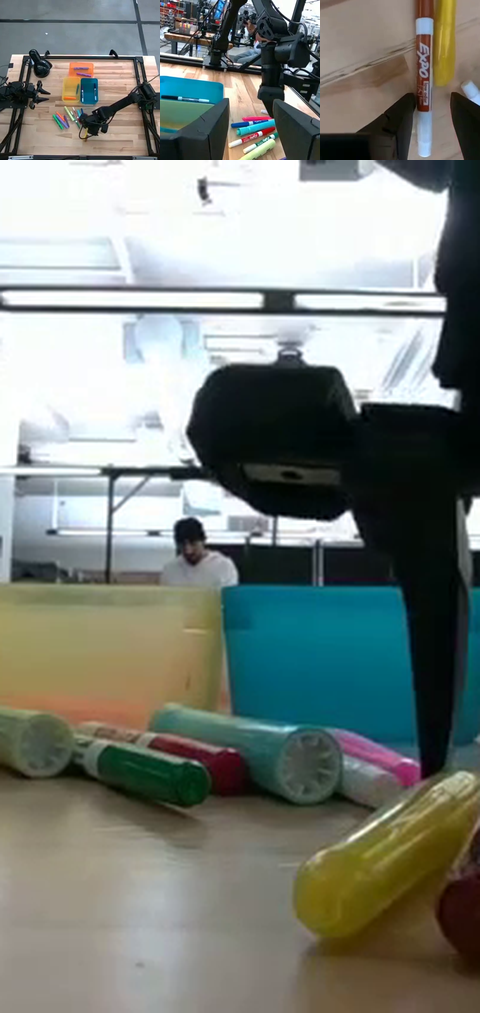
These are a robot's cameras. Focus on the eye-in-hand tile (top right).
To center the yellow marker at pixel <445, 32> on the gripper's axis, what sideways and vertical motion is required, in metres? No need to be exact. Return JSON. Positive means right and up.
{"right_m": 0.01, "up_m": 0.04}
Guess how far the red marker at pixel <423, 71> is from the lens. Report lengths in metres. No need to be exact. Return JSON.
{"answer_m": 0.10}
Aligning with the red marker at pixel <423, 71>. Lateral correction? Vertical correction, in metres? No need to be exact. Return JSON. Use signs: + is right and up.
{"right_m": -0.01, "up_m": 0.02}
